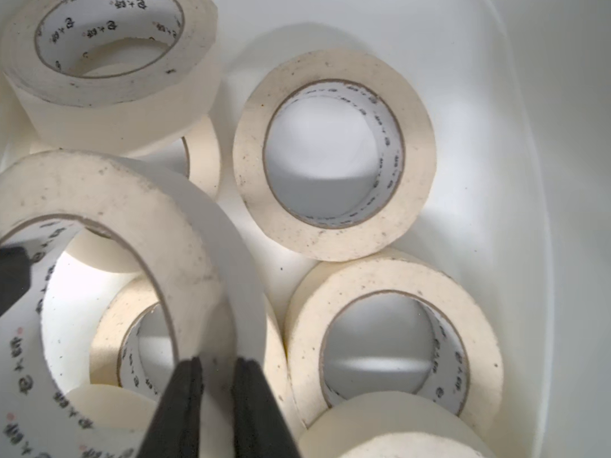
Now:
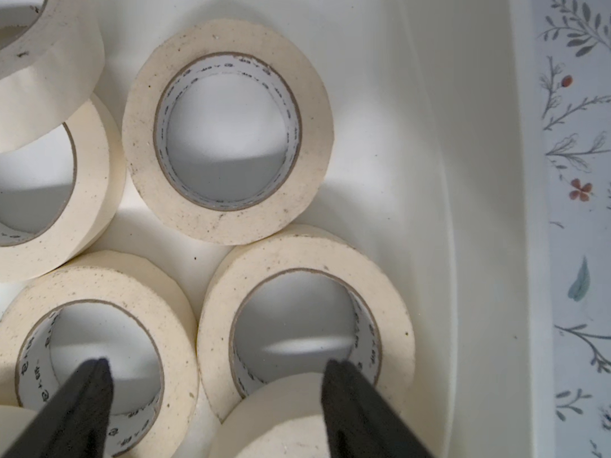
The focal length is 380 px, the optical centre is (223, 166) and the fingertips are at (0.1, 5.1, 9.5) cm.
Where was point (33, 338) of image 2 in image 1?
[133, 326]
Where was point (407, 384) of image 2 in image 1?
[493, 414]
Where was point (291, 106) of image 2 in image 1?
[393, 134]
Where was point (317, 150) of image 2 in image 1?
[419, 179]
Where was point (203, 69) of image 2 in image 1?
[307, 92]
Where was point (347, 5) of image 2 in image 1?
[450, 43]
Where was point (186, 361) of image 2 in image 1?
[278, 365]
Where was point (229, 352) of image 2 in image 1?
[318, 362]
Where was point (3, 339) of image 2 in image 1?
[109, 324]
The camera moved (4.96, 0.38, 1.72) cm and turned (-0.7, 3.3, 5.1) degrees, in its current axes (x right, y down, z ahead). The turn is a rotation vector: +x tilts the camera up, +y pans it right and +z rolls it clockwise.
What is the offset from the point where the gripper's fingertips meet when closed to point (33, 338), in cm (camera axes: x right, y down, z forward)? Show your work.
In image 1: (133, 326)
Lens distortion: small
Corrected for the turn = (133, 326) rotated by (0.7, -3.3, -5.1) degrees = (125, 331)
Disparity in x = 125 − 33 = 92 px
Pixels from centre = 125 − 223 = -98 px
Depth = (focal length × move right − pixels from centre × move ahead) ÷ disparity = (380 × 4.96 − (-98) × 1.72) ÷ 92 = (1884.8 − (-168.56)) ÷ 92 = 2053.36 ÷ 92 = 22.3 cm
Right of the camera ≈ -11.1 cm
Down from the camera ≈ 9.4 cm
Offset = (right, down, depth) − fingertips = (-11.1, 9.4, 22.3) − (0.1, 5.1, 9.5) = (-11.2, 4.3, 12.8) cm
Between the fingers? no
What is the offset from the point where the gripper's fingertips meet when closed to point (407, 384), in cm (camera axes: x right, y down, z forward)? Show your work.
In image 1: (493, 414)
Lens distortion: small
Corrected for the turn = (493, 414) rotated by (0.7, -3.3, -5.1) degrees = (479, 375)
Disparity in x = 479 − 407 = 72 px
Pixels from centre = 479 − 223 = 256 px
Depth = (focal length × move right − pixels from centre × move ahead) ÷ disparity = (380 × 4.96 − 256 × 1.72) ÷ 72 = (1884.8 − 440.32) ÷ 72 = 1444.48 ÷ 72 = 20.1 cm
Right of the camera ≈ 9.8 cm
Down from the camera ≈ 10.9 cm
Offset = (right, down, depth) − fingertips = (9.8, 10.9, 20.1) − (0.1, 5.1, 9.5) = (9.7, 5.8, 10.6) cm
Between the fingers? no
